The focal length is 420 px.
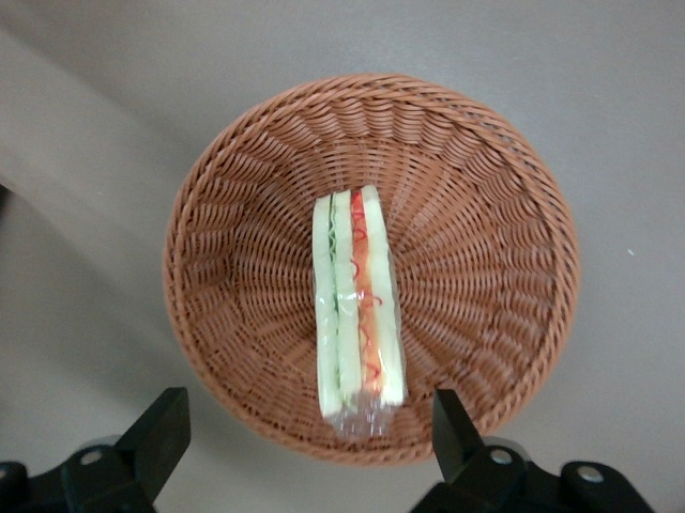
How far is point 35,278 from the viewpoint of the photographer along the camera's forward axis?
1.217 feet

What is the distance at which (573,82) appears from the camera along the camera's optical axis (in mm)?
295

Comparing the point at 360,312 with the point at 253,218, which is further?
the point at 253,218

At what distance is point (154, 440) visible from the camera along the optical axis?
0.120 m

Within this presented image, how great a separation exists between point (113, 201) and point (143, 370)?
15.9 cm

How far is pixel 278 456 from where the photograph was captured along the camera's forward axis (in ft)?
1.335

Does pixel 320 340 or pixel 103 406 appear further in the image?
pixel 103 406

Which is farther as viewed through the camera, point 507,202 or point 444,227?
point 444,227

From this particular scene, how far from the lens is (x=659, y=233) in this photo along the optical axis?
320 millimetres

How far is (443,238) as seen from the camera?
31.8 centimetres

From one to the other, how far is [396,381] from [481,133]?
15.9 centimetres

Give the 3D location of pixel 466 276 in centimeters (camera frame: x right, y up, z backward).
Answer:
(9.5, -1.1, -32.7)

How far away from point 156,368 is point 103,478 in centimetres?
31.9

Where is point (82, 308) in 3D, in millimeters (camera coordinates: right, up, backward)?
(-239, -42, -376)

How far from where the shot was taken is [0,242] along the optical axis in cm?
36.3

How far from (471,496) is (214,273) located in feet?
0.918

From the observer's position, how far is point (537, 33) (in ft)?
0.945

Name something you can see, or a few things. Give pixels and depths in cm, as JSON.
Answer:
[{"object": "sandwich", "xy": [360, 304], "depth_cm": 25.7}, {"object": "basket", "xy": [482, 247], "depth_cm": 32.0}]
